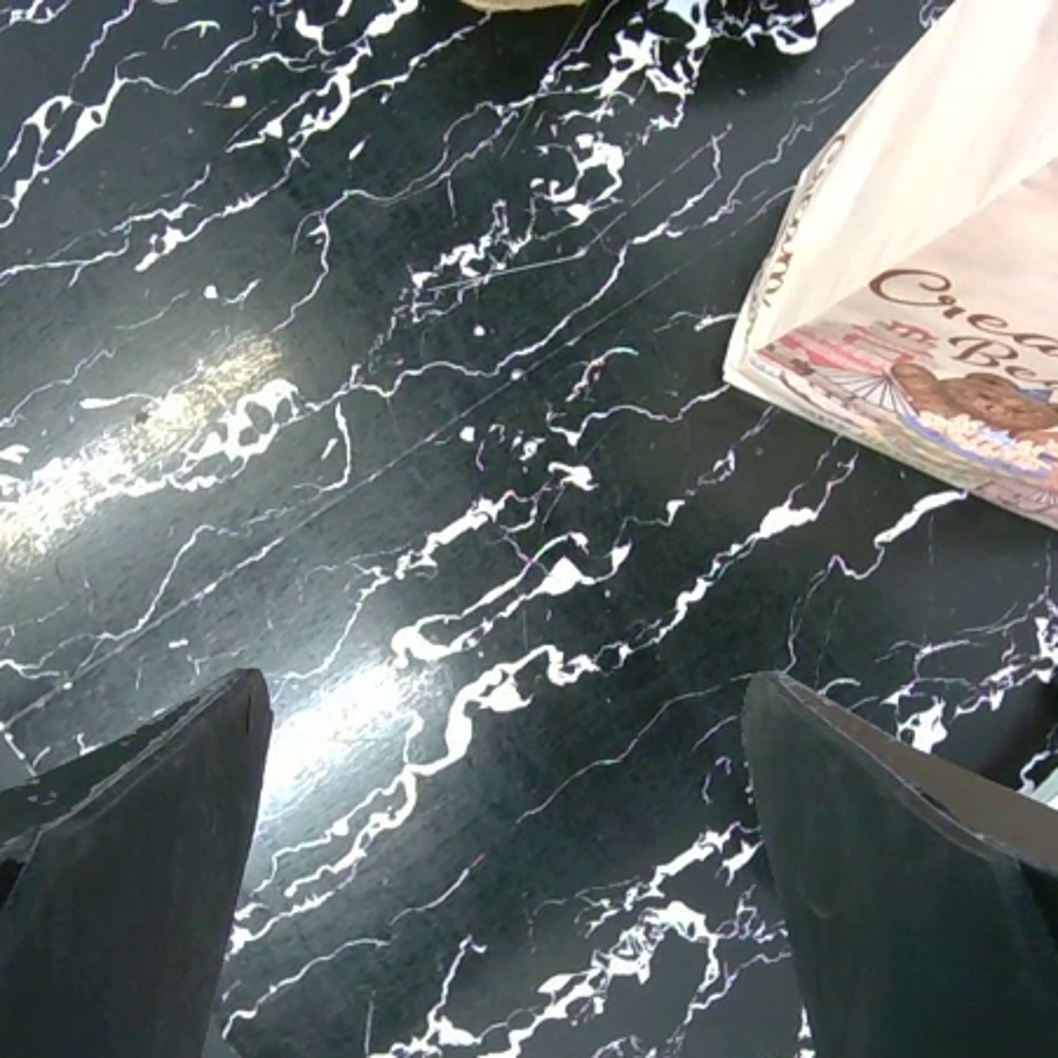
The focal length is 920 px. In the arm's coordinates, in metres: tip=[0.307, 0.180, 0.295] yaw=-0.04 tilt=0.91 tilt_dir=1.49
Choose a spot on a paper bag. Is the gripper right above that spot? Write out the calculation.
Paper bag: pixel (1005, 292)
Where the gripper would land: (478, 638)
Error right in the picture ≈ 0.136 m
Error up in the picture ≈ 0.097 m
Picture right, in the arm's axes = (cos(yaw), sin(yaw)) = (cos(-0.04), sin(-0.04)) = (0.999, -0.040)
Picture up, in the arm's axes = (-sin(yaw), cos(yaw)) = (0.040, 0.999)
Move = error right × picture right + error up × picture up = 0.136 × (0.999, -0.040) + 0.097 × (0.040, 0.999) = (0.140, 0.091) m
Target = tip + move = (0.307, 0.180) + (0.140, 0.091) = (0.447, 0.271) m
Distance to move = √(0.140² + 0.091²) = 0.167 m
Lined up (within 0.02 m)? 0.167 ≥ 0.02, so no
